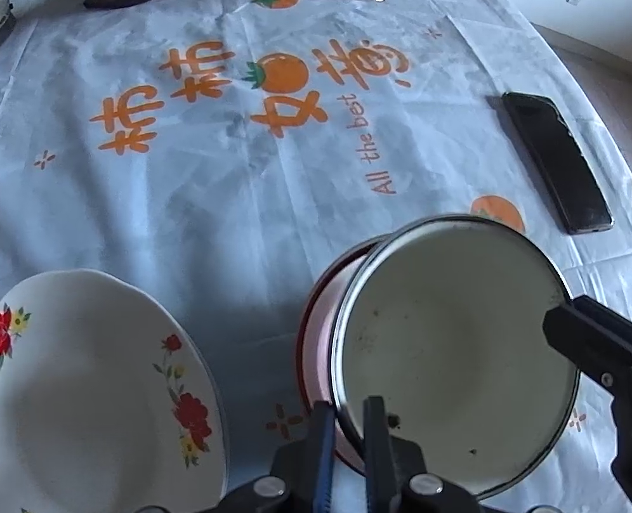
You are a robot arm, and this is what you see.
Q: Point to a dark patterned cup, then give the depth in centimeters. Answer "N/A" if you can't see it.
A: N/A
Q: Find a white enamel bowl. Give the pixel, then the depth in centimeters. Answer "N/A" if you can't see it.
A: (457, 349), 16.3 cm
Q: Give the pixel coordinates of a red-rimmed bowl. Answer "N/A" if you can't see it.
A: (315, 336)
